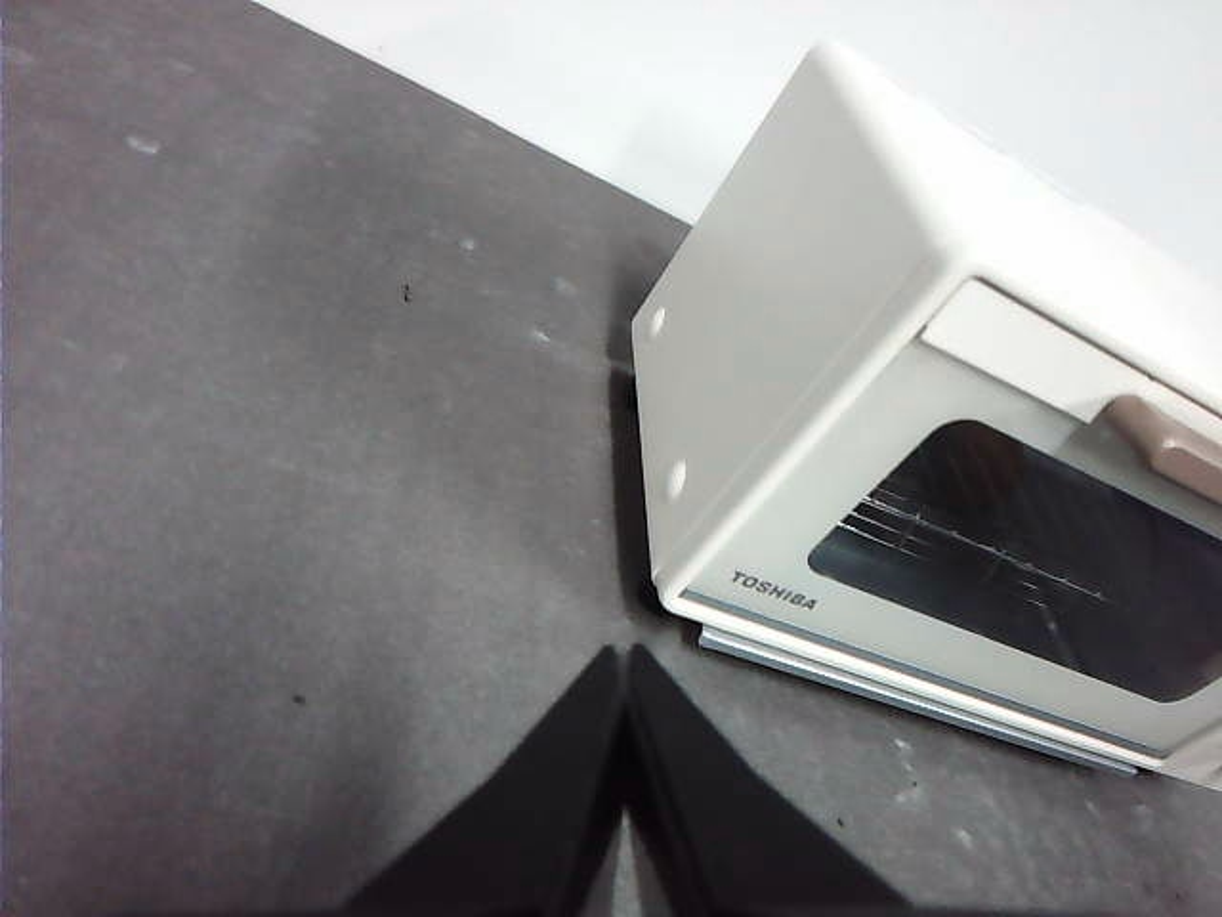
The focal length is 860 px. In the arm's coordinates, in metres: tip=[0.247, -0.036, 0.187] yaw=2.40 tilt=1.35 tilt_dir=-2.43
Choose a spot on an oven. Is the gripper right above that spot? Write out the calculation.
Oven: at (917, 440)
Going straight down, the gripper lands: below the image
Error right in the image ≈ 0.119 m
Error up in the image ≈ 0.162 m
Image right, in the arm's axes = (cos(yaw), sin(yaw)) = (cos(2.40), sin(2.40)) = (-0.737, 0.675)
Image up, in the arm's axes = (-sin(yaw), cos(yaw)) = (-0.675, -0.737)
Move = error right * image right + error up * image up = 0.119 * (-0.737, 0.675) + 0.162 * (-0.675, -0.737) = (-0.197, -0.039) m
Target = tip + move = (0.247, -0.036) + (-0.197, -0.039) = (0.050, -0.075) m
Length of the move = sqrt((-0.197)^2 + (-0.039)^2) = 0.201 m
Lined up (within 0.02 m)? 0.201 >= 0.02, so no
